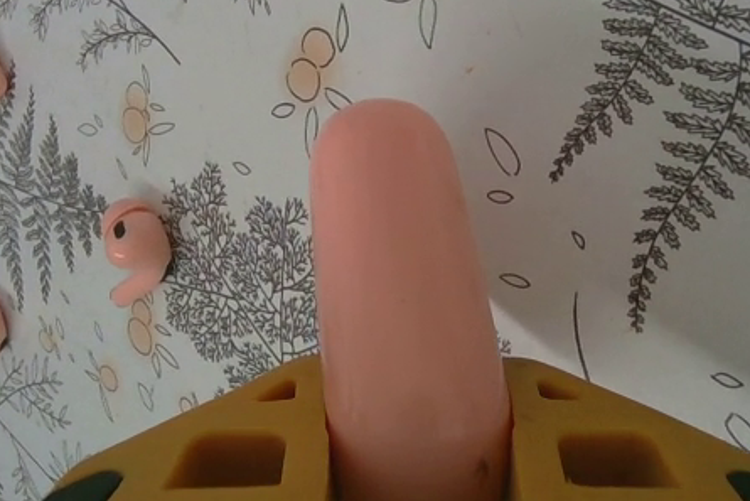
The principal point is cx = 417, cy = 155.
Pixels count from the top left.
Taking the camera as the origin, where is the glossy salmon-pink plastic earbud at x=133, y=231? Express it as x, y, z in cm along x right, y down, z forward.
(-7.0, 1.9, 16.3)

